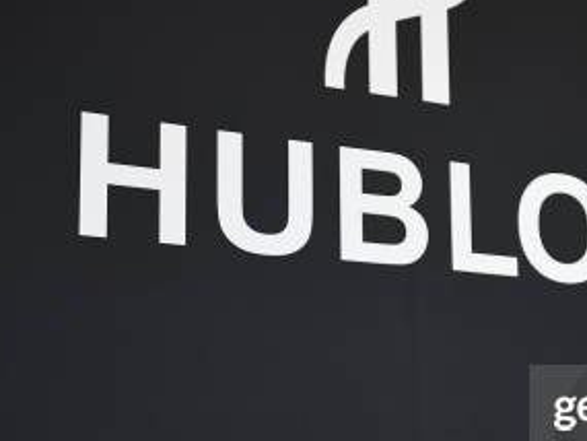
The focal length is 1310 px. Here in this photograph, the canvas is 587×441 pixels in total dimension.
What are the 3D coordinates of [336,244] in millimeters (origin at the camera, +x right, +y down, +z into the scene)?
(64, 35, 1950)

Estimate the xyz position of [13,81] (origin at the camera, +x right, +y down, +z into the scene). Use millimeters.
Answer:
(-378, -187, 1832)

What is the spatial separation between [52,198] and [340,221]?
1.39 ft

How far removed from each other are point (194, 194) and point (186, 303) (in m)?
0.16

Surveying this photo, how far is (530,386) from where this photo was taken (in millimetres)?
2013

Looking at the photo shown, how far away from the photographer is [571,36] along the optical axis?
222 centimetres

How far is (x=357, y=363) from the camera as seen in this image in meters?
1.93

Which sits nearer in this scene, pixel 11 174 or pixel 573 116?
pixel 11 174

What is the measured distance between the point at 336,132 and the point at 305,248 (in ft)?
0.63

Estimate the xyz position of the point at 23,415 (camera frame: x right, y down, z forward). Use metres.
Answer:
(-0.35, 0.25, 1.73)

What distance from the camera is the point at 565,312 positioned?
2.07 m

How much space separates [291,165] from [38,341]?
45 cm

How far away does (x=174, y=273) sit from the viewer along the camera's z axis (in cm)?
185

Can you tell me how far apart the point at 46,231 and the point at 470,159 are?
0.68m

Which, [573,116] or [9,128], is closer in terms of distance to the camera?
[9,128]

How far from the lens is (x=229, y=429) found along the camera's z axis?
183cm

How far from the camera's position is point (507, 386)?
2001mm

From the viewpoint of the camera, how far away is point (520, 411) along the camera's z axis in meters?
1.99

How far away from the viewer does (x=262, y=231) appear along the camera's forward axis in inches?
75.4

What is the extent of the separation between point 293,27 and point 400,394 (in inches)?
22.9
